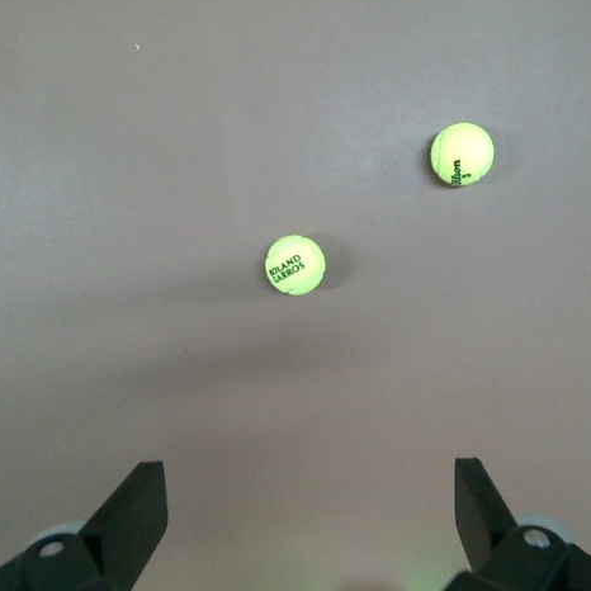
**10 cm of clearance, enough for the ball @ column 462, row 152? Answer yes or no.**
Yes

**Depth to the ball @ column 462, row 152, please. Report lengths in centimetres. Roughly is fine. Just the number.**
52

